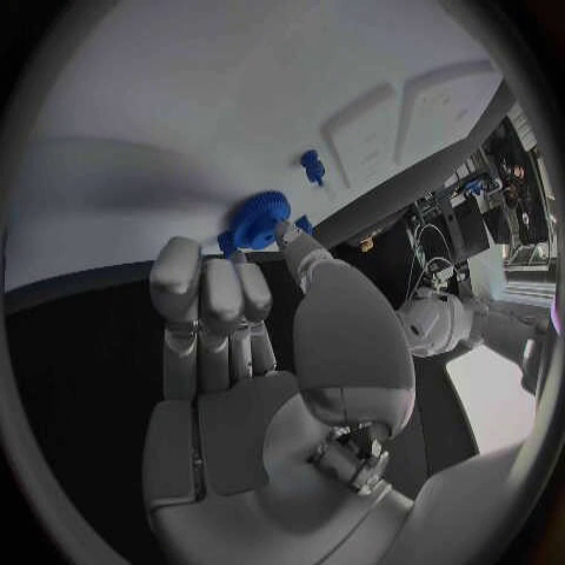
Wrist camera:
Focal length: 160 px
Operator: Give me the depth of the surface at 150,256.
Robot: 118 mm
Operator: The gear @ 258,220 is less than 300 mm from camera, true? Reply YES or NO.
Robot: YES
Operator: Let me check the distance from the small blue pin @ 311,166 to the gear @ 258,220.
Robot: 57 mm
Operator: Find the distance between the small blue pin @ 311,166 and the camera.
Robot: 98 mm
